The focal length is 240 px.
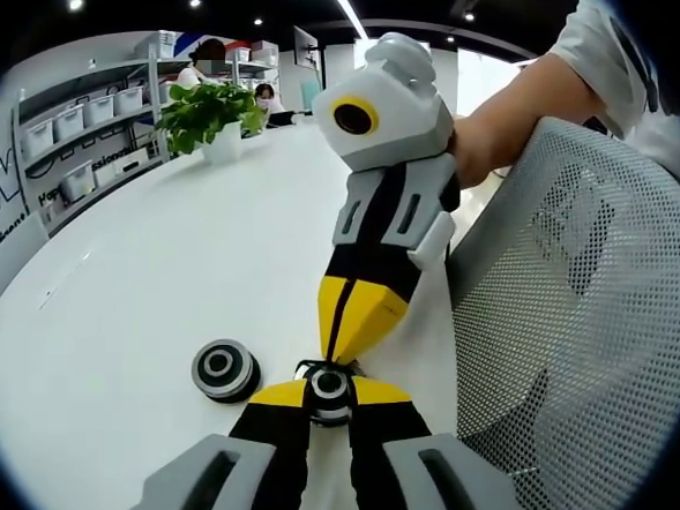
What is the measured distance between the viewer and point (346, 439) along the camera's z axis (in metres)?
0.11

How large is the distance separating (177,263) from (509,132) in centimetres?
37.6

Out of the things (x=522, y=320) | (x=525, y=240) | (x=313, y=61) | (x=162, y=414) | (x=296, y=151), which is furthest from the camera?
(x=313, y=61)

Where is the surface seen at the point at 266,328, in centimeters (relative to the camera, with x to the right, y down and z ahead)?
(-5.6, 5.5, 17.2)

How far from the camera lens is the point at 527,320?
13.8 cm

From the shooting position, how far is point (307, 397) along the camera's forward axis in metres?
0.09

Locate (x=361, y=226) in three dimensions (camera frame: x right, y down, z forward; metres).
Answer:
(0.013, -0.017, 0.148)

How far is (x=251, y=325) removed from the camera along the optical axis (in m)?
0.17

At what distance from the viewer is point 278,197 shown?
1.256 ft

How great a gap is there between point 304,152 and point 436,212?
25.43 inches

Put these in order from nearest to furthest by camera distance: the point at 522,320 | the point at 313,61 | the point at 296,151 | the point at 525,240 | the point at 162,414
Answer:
1. the point at 162,414
2. the point at 522,320
3. the point at 525,240
4. the point at 296,151
5. the point at 313,61

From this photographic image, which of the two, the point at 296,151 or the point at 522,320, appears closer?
the point at 522,320

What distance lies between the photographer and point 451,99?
402.6cm

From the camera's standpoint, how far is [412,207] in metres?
0.13

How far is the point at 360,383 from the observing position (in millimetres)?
100

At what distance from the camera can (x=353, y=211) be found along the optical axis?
163 mm

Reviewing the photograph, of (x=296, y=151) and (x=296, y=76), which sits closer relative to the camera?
(x=296, y=151)

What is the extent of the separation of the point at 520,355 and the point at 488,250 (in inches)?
4.14

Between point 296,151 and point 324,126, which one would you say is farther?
point 296,151

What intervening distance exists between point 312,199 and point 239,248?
5.94 inches

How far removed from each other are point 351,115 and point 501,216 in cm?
16.3

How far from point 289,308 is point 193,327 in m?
0.08

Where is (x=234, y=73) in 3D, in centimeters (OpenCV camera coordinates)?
(-143.3, -254.0, 245.2)
